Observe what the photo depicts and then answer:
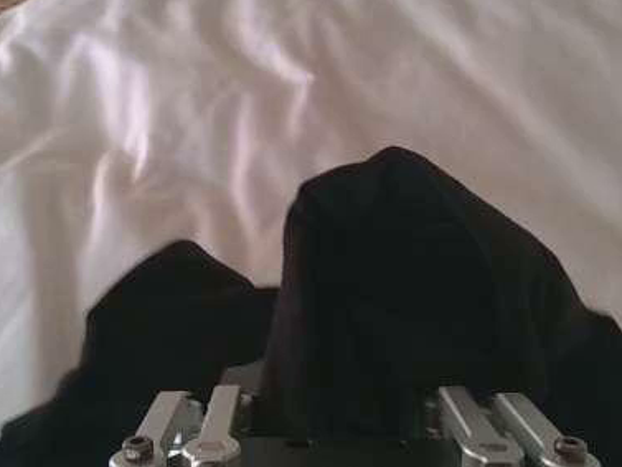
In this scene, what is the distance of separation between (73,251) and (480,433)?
297 mm

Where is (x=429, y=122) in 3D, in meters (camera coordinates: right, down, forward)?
(0.077, -0.072, 0.420)

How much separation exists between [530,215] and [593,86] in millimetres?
125

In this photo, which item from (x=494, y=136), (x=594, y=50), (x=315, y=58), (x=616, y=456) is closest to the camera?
(x=616, y=456)

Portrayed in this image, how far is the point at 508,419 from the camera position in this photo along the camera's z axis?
0.14 metres

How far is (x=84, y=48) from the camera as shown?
22.51 inches

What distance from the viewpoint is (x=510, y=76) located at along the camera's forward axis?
441 mm

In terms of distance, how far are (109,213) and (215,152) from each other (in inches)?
3.14

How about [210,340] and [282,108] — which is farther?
[282,108]

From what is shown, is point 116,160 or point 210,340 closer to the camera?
point 210,340

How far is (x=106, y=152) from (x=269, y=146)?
0.12 metres

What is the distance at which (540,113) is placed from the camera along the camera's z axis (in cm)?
40.9

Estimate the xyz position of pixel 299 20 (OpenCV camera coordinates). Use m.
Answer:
(-0.010, -0.179, 0.544)

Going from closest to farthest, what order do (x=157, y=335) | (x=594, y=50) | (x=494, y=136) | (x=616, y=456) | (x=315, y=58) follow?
(x=616, y=456)
(x=157, y=335)
(x=494, y=136)
(x=594, y=50)
(x=315, y=58)

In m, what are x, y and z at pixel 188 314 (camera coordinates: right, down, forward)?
(-0.054, 0.036, 0.284)

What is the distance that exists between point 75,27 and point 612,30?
466 millimetres

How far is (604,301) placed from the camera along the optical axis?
30.2 cm

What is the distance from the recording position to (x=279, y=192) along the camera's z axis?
15.29 inches

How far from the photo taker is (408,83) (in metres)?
0.46

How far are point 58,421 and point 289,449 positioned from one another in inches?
5.68

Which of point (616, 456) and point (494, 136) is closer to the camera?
point (616, 456)

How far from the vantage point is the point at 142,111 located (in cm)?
47.4

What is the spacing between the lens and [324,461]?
0.411 ft
